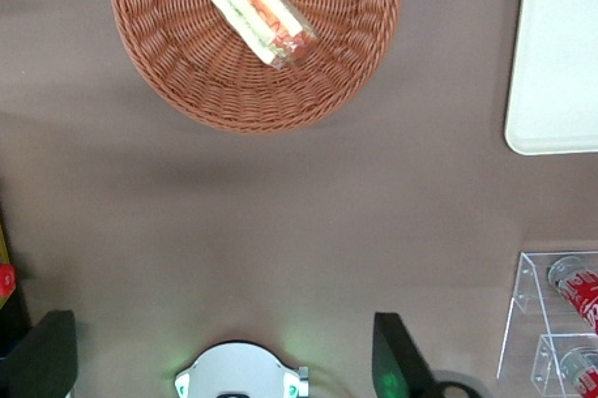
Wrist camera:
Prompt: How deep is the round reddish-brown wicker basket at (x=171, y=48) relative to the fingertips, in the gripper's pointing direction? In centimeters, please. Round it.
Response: 43

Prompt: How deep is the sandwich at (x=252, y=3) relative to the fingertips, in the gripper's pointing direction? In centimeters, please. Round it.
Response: 34

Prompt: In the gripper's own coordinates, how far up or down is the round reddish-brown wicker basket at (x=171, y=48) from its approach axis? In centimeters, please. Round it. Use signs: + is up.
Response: 11

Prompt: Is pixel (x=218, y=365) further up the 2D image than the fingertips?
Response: No.

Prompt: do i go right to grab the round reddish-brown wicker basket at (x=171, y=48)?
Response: No.

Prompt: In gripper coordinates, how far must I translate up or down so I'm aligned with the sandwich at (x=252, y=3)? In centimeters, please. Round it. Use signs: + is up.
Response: 14

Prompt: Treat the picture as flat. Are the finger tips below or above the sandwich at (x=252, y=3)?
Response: Below.

